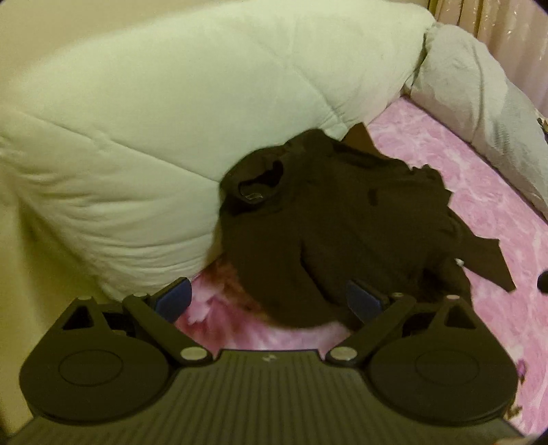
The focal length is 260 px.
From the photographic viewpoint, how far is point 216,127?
246mm

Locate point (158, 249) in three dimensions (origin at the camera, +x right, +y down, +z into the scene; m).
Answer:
(-0.126, 0.032, 0.272)

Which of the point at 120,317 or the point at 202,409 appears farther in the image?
the point at 120,317

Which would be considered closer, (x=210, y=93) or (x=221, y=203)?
(x=210, y=93)

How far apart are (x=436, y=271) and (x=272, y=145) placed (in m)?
0.27

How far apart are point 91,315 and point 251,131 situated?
0.25 metres

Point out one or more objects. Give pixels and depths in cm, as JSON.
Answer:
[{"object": "dark brown garment", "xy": [342, 219], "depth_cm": 28.7}, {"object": "white quilted duvet", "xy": [192, 102], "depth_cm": 22.0}, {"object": "pink floral bedsheet", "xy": [480, 191], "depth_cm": 44.2}]

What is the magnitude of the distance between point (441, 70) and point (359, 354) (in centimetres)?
76.0

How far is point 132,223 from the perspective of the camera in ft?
0.78

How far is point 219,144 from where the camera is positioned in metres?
0.26

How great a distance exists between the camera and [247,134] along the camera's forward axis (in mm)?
272

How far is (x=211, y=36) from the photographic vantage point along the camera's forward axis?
8.36 inches

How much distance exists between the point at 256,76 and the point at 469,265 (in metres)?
0.45

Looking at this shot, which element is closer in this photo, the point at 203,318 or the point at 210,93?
the point at 210,93

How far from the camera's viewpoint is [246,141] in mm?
276

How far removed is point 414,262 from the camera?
264mm

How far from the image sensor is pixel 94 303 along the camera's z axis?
0.08 m

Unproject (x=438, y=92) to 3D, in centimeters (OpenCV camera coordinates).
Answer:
(45.0, -33.9, 51.4)
